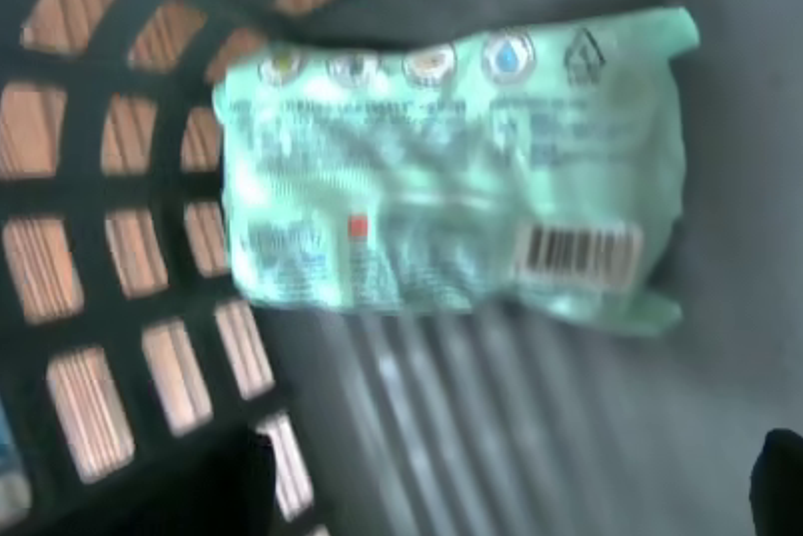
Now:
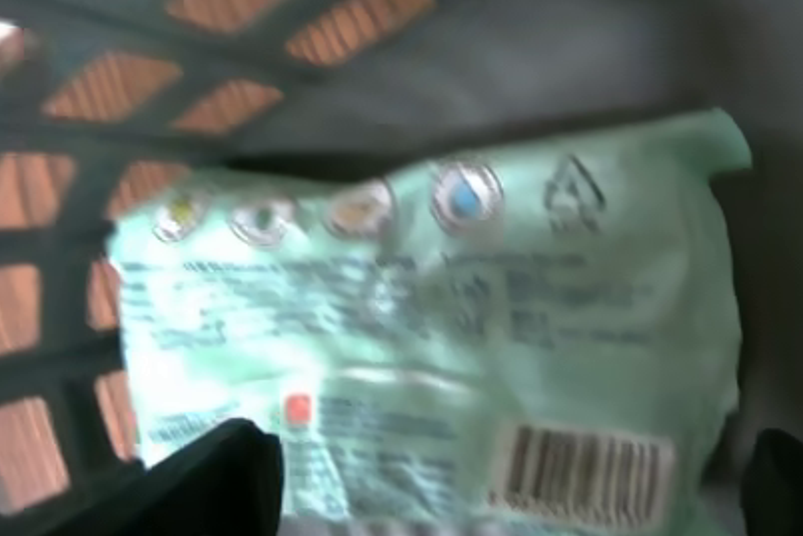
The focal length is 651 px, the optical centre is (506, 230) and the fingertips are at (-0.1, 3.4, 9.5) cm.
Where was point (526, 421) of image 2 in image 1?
[538, 222]
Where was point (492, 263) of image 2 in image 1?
[522, 106]
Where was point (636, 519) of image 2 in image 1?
[616, 280]
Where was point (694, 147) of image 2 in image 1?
[663, 29]
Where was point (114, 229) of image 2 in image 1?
[217, 82]
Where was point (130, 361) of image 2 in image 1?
[230, 180]
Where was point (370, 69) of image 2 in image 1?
out of view
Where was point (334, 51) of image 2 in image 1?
out of view
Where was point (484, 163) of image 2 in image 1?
[523, 32]
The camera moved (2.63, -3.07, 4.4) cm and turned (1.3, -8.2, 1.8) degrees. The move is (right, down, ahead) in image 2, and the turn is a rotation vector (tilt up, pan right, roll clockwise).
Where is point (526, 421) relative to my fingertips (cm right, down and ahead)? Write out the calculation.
Match in image 1: (538, 222)
Lens distortion: small
Corrected for the turn = (538, 222) rotated by (-1.3, 8.2, -1.8) degrees = (633, 234)
Disparity in y = 234 − 421 = -187 px
Pixels from centre = 234 − 230 = 4 px
Depth = (focal length × move down − pixels from centre × move ahead) / disparity = (651 × (-3.07) − 4 × 4.4) / (-187) = (-1998.57 − 17.6) / (-187) = -2016.17 / (-187) = 10.8 cm
Right of the camera = (x − centre x) × depth / focal length = (526 − 506) × 10.8 / 651 = 0.3 cm
Down from the camera = (y − centre y) × depth / focal length = (421 − 230) × 10.8 / 651 = 3.2 cm
From the fingertips = (right, down, depth) − fingertips = (0.3, 3.2, 10.8) − (-0.1, 3.4, 9.5) = (0.4, -0.2, 1.3) cm
Would the fingertips close on that exact spot? maybe
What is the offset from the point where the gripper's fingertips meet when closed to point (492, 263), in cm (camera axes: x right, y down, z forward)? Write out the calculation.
Match in image 1: (522, 106)
Lens distortion: small
Corrected for the turn = (522, 106) rotated by (-1.3, 8.2, -1.8) degrees = (612, 118)
Disparity in y = 118 − 263 = -145 px
Pixels from centre = 118 − 230 = -112 px
Depth = (focal length × move down − pixels from centre × move ahead) / disparity = (651 × (-3.07) − (-112) × 4.4) / (-145) = (-1998.57 − (-492.8)) / (-145) = -1505.77 / (-145) = 10.4 cm
Right of the camera = (x − centre x) × depth / focal length = (492 − 506) × 10.4 / 651 = -0.2 cm
Down from the camera = (y − centre y) × depth / focal length = (263 − 230) × 10.4 / 651 = 0.5 cm
From the fingertips = (right, down, depth) − fingertips = (-0.2, 0.5, 10.4) − (-0.1, 3.4, 9.5) = (-0.1, -2.9, 0.9) cm
Would the fingertips close on that exact spot? no
